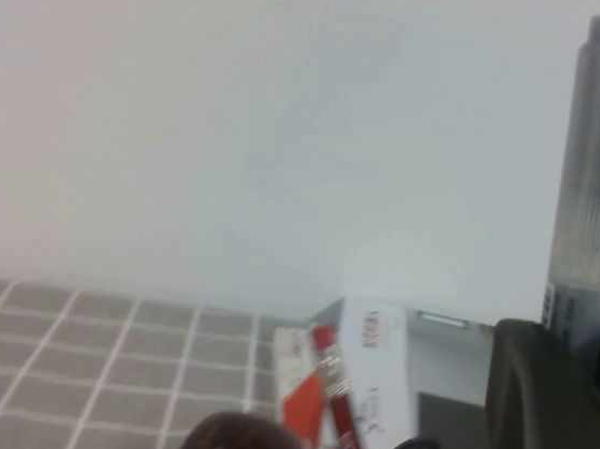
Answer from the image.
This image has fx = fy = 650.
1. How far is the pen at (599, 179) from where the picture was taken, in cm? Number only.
10.3
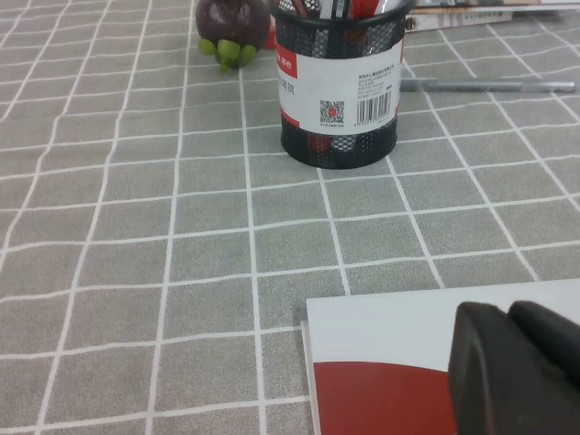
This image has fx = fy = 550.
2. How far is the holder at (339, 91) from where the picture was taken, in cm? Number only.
34.0
